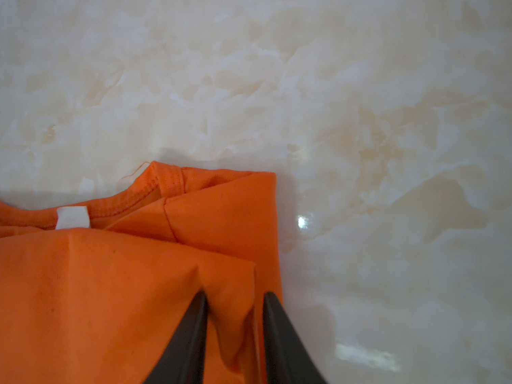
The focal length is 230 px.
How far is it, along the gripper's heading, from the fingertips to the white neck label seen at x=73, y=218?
2.1in
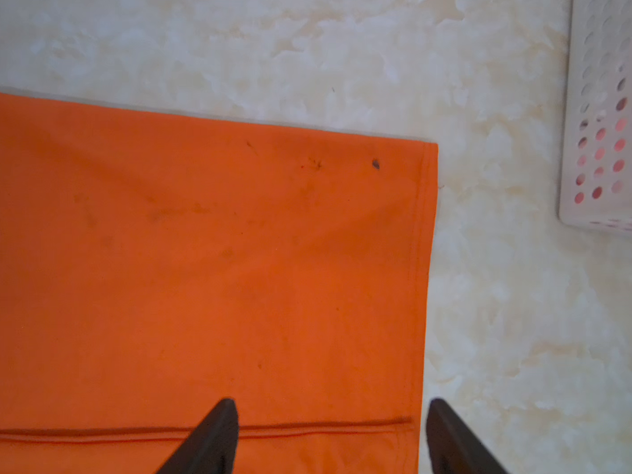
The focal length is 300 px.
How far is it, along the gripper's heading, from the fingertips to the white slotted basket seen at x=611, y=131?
6.9in
